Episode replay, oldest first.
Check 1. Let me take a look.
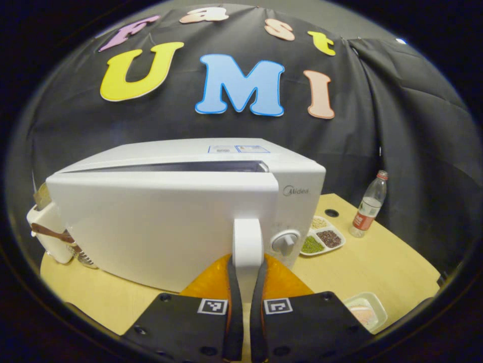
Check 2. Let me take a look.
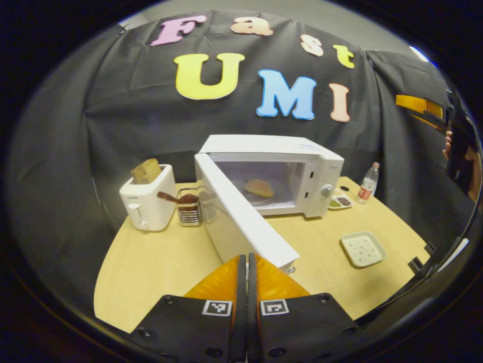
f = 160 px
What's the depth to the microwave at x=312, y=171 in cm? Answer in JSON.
{"value_cm": 47.7}
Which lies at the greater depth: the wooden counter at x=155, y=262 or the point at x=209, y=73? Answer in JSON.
{"value": "point at x=209, y=73"}
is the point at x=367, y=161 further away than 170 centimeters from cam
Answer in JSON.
{"value": false}
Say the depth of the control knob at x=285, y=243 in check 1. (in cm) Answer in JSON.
{"value_cm": 19.7}
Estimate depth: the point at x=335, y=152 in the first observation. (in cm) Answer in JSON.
{"value_cm": 66.1}
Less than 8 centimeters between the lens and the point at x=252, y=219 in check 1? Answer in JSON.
{"value": false}
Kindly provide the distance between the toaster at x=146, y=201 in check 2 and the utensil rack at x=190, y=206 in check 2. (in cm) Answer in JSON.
{"value_cm": 14.6}
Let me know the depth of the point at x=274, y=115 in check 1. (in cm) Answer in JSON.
{"value_cm": 57.7}
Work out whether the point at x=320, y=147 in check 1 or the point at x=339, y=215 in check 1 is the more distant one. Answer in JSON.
{"value": "point at x=320, y=147 in check 1"}
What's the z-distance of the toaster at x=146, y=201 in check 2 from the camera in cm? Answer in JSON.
{"value_cm": 41.6}
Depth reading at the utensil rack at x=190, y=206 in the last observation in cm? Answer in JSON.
{"value_cm": 49.7}
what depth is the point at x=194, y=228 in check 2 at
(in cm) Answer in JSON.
{"value_cm": 51.8}
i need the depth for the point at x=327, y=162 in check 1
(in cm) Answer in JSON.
{"value_cm": 67.2}
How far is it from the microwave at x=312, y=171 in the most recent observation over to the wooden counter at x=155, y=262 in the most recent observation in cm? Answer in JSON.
{"value_cm": 57.7}
